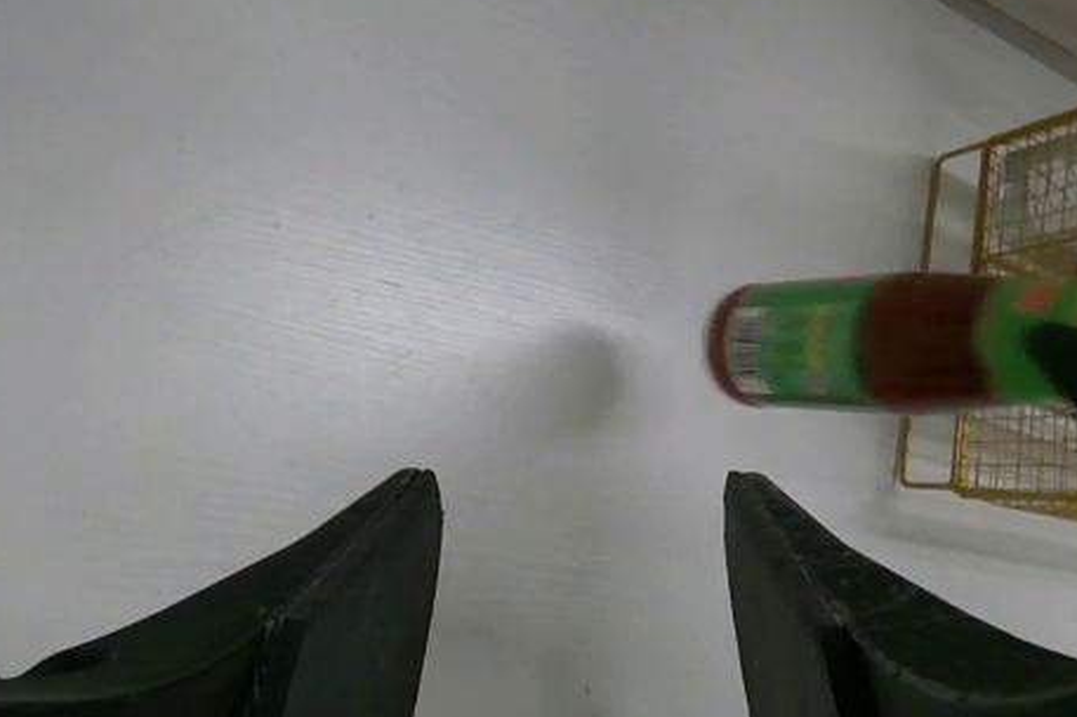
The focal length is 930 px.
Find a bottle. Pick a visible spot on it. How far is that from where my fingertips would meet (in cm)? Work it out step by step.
Where the fingertips would meet: at (581, 491), depth ≈ 14.9 cm
Bottle: at (906, 343), depth ≈ 30.5 cm
Ahead = object depth - fingertip depth = 30.5 - 14.9 = 15.6 cm
Right of the fingertips ≈ 10.1 cm
Down from the fingertips ≈ -3.2 cm
Distance = sqrt(ahead^2 + right^2 + down^2) = sqrt(15.6^2 + 10.1^2 + (-3.2)^2) = 18.9 cm
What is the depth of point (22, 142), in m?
0.33
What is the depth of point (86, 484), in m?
0.33
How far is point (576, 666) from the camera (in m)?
0.44
